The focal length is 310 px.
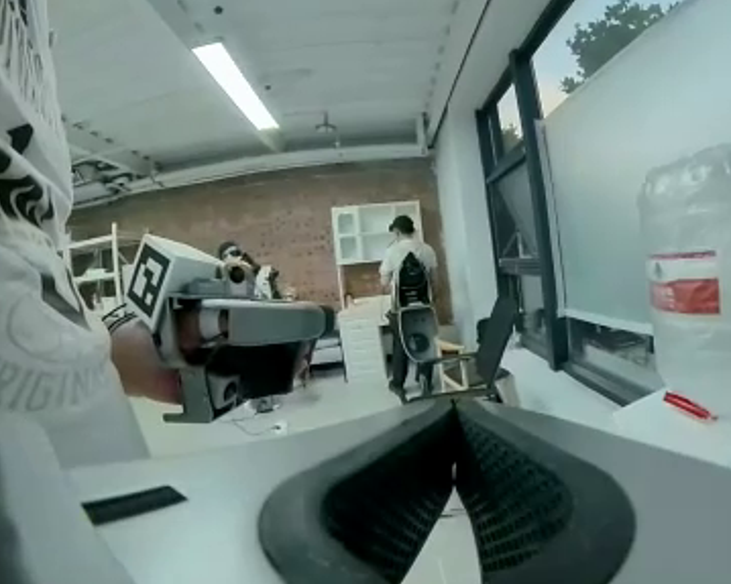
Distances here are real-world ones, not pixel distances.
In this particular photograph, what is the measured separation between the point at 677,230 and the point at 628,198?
3.131 ft

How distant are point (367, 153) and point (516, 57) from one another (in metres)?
2.08

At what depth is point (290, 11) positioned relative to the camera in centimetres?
154.9

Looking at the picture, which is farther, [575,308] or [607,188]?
[575,308]

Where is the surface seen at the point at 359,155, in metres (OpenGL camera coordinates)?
(-0.124, 1.563, -3.390)

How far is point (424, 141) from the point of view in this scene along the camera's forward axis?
10.836ft

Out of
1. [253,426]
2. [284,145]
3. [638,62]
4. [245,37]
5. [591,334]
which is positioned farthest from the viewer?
[284,145]

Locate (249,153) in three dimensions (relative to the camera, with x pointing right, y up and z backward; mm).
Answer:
(-1451, 1589, -3500)

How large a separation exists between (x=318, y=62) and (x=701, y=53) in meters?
2.53

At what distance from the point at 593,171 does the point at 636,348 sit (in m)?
0.95

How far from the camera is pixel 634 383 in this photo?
1.18 metres

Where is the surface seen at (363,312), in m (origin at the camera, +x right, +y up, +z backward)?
(-0.025, -0.207, -3.176)

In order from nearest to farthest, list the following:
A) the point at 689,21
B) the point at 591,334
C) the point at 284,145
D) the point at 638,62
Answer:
1. the point at 689,21
2. the point at 638,62
3. the point at 591,334
4. the point at 284,145

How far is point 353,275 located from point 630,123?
3.03m

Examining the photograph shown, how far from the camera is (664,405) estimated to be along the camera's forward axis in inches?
15.88

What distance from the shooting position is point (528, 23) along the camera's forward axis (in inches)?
49.41

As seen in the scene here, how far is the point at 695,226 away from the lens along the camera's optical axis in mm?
274

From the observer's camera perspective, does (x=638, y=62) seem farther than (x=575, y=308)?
No

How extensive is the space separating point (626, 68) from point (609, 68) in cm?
11.1

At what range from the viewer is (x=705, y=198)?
25.2 cm

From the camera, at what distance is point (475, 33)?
4.810 ft

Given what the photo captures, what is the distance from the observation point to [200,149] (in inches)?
137.66

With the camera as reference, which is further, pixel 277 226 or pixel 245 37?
pixel 277 226
